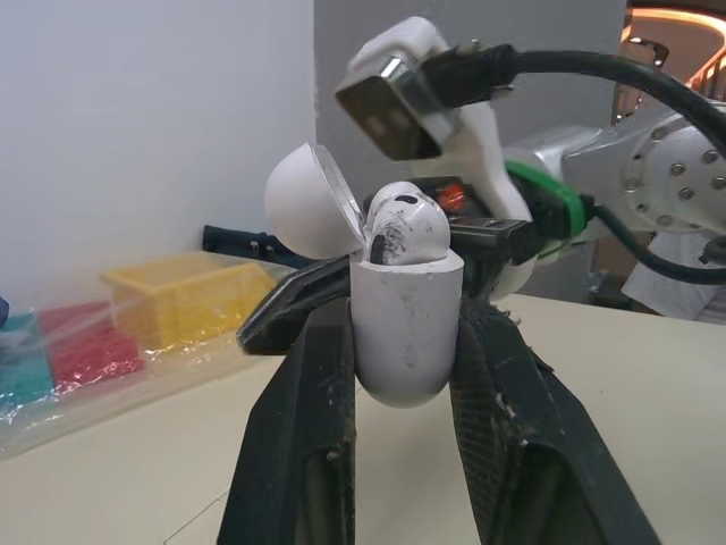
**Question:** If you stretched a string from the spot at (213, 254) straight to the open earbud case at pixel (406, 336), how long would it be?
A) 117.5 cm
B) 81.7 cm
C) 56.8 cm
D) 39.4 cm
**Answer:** C

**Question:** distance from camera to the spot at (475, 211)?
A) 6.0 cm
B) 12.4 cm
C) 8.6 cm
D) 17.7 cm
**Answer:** D

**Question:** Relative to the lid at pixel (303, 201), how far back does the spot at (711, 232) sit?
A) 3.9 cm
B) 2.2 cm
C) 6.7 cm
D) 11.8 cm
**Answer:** D

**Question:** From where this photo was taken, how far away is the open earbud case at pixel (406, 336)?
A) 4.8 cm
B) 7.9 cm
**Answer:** B

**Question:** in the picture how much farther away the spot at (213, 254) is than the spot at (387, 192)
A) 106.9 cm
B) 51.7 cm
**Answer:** B

